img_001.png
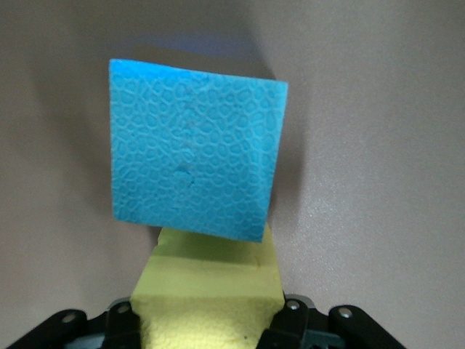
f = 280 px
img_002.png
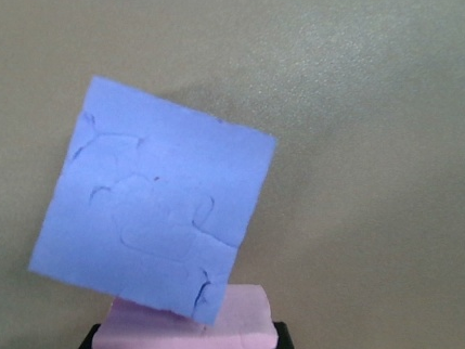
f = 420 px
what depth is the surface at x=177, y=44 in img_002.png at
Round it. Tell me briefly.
Roughly 18 centimetres.
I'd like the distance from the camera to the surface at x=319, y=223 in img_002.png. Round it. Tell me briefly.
Roughly 19 centimetres from the viewpoint.
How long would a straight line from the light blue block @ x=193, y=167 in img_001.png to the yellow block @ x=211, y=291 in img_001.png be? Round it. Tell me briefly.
Approximately 5 centimetres.
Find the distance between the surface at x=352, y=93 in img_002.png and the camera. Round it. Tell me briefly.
Depth: 19 centimetres.
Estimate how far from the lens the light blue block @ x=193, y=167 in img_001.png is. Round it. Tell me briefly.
It's roughly 10 centimetres from the lens.
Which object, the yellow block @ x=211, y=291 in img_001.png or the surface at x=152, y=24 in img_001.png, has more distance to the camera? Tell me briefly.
The farther one is the surface at x=152, y=24 in img_001.png.
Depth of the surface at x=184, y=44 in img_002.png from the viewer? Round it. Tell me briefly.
18 centimetres or so.
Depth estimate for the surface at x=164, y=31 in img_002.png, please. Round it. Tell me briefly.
18 centimetres, roughly.
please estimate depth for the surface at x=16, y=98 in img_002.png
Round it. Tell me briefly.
18 centimetres or so.
